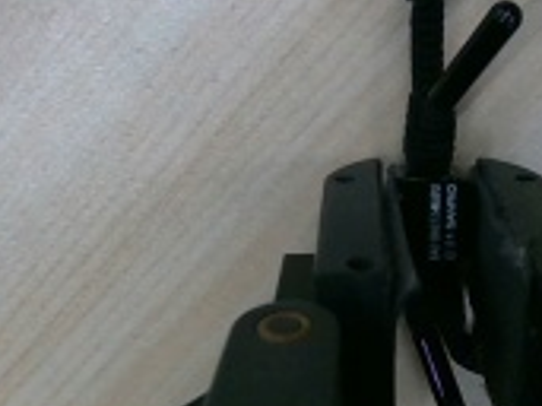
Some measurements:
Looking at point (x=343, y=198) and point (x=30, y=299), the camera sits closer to point (x=343, y=198).
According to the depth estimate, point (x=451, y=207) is 8.9 cm from the camera.
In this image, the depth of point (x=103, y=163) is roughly 11.1 cm.
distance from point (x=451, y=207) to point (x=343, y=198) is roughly 1.6 cm
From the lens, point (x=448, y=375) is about 9.5 cm away.
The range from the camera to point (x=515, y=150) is 10.0 cm.
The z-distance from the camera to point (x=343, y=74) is 10.3 cm.
